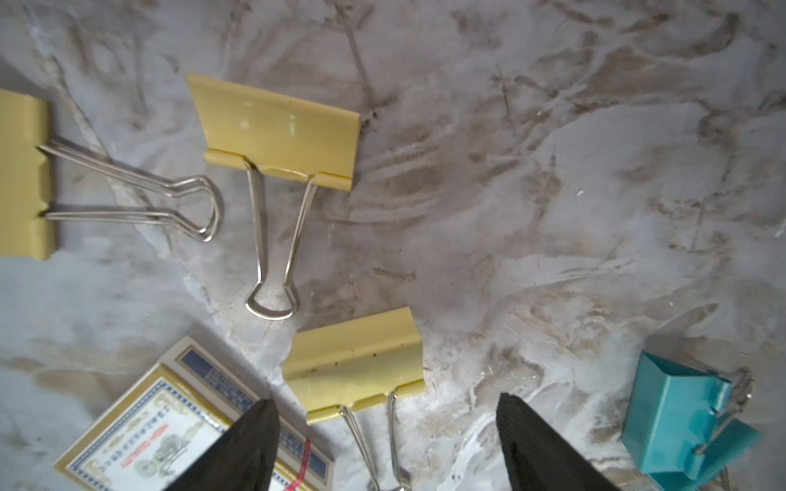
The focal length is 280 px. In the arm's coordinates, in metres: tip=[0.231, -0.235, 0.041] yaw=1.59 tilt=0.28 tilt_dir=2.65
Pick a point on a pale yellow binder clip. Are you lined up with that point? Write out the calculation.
Pale yellow binder clip: at (276, 135)
Where the gripper would land: (382, 380)
Offset right in the image ≈ -0.034 m
Offset up in the image ≈ 0.087 m
Image right, in the arm's axes = (cos(yaw), sin(yaw)) = (cos(1.59), sin(1.59)) = (-0.019, 1.000)
Image up, in the arm's axes = (-sin(yaw), cos(yaw)) = (-1.000, -0.019)
Move = offset right · image right + offset up · image up = -0.034 · (-0.019, 1.000) + 0.087 · (-1.000, -0.019) = (-0.086, -0.036) m
Goal = tip + move = (0.231, -0.235) + (-0.086, -0.036) = (0.145, -0.271) m
Distance to move = √((-0.086)² + (-0.036)²) = 0.093 m
Lined up (within 0.02 m)? 0.093 ≥ 0.02, so no
